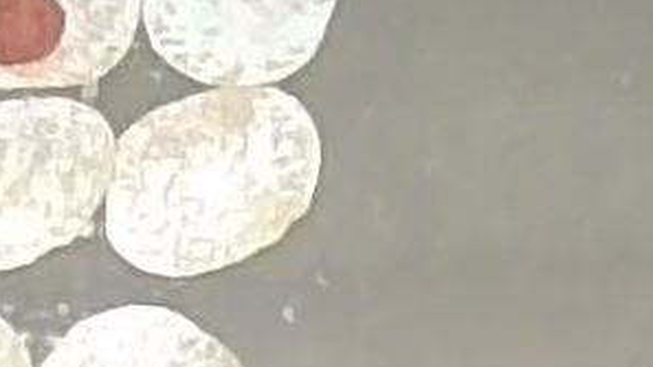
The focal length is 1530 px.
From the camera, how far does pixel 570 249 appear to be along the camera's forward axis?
0.57 m

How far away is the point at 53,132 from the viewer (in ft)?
2.04

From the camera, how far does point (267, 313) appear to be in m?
0.56

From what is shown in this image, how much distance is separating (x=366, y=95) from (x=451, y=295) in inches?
3.82

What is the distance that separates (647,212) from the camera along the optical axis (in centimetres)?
57.5

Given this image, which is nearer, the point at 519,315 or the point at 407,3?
the point at 519,315

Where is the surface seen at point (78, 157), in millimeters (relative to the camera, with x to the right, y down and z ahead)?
(-98, -11, 613)

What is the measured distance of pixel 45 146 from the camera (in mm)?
618

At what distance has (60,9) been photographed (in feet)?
2.12

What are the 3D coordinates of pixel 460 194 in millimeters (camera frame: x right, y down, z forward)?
(51, 4, 585)

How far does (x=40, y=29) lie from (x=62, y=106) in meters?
0.03

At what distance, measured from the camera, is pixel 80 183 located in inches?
23.87

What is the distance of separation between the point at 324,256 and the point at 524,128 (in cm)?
9.5

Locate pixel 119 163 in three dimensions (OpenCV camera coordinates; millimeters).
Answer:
(-81, -8, 609)

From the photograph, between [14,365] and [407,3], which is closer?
[14,365]

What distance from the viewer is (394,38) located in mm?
629

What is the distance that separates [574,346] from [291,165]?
0.13m

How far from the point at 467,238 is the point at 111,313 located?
13.5 centimetres

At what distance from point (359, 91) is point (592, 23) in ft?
0.33

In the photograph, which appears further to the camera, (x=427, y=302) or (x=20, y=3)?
(x=20, y=3)

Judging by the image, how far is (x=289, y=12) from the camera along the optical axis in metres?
0.64
